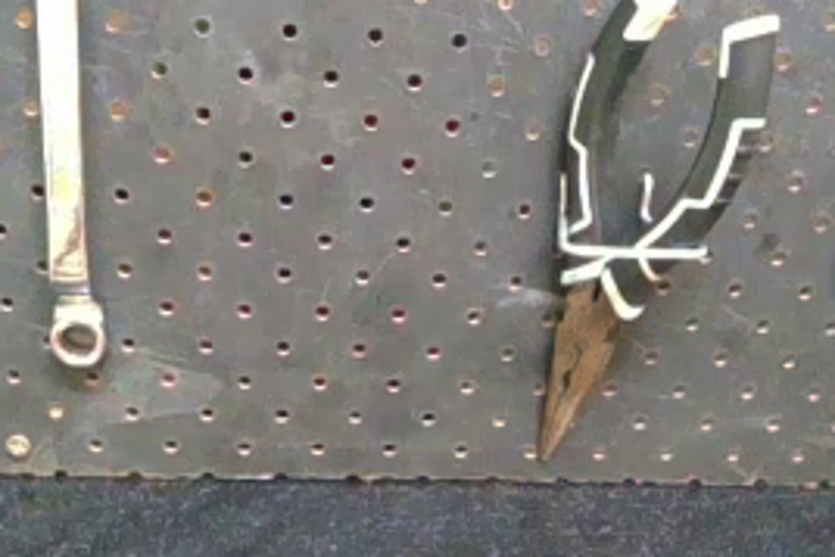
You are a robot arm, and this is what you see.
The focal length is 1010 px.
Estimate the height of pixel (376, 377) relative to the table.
Approx. 1.6 inches
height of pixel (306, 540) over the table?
Approx. 0.0 inches
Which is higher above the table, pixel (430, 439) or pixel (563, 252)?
Pixel (563, 252)
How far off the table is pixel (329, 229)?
Approx. 3.7 inches
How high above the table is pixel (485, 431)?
Approx. 0.8 inches
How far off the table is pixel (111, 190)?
Approx. 4.1 inches
